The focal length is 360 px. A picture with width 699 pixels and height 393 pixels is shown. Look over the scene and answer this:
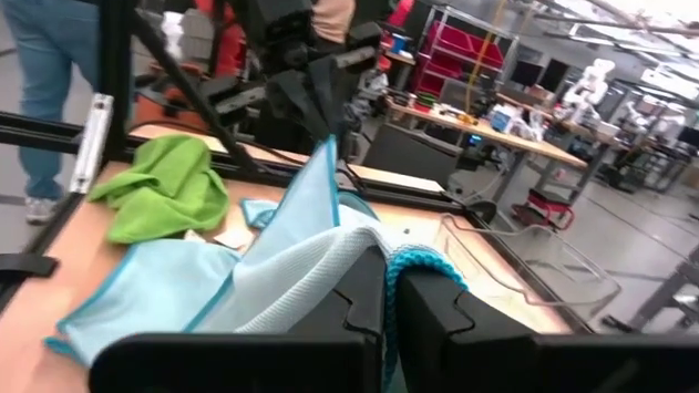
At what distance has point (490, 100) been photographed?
124.44 inches

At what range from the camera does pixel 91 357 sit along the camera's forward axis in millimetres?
291

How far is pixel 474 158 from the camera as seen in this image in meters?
3.29

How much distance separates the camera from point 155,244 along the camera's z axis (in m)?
0.42

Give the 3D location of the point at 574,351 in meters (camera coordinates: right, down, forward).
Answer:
(0.022, 0.015, 0.035)

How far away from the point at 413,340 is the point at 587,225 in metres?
4.52

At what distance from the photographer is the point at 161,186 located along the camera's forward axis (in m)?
0.47

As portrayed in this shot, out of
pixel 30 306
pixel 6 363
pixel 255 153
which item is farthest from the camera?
pixel 255 153

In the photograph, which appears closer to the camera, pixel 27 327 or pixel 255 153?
pixel 27 327

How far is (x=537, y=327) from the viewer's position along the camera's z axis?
548mm

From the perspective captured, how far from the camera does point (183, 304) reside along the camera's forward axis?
35.4cm

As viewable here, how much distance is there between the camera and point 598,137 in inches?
130.22

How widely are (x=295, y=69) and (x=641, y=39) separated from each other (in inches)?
233.70

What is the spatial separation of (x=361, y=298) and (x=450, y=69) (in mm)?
5342

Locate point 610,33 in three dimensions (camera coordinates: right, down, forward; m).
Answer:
(3.398, -2.117, 4.621)

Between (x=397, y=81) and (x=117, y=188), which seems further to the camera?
(x=397, y=81)

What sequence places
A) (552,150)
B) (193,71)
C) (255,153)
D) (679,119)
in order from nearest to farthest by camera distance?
(255,153) → (193,71) → (552,150) → (679,119)

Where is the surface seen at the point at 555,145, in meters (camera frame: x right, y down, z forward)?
(1.931, -0.478, 3.340)

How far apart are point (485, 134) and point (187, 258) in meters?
2.58

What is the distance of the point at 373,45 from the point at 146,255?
33.7cm

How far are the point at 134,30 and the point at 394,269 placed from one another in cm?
57.2

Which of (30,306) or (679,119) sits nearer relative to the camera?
(30,306)

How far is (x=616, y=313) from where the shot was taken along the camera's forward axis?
2.41m
